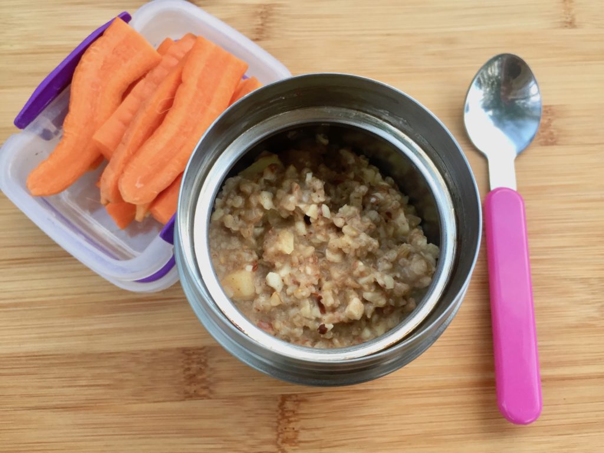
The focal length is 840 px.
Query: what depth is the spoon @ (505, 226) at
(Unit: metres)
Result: Approximately 0.316 m
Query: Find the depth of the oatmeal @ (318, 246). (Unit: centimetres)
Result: Approximately 29.1 cm
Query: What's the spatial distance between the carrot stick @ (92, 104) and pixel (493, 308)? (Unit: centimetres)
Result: Approximately 17.0 cm
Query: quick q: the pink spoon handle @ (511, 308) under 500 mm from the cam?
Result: Yes
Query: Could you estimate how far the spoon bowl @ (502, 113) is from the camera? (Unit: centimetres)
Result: Approximately 33.3 cm
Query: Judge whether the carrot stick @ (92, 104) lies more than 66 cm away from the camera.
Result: No
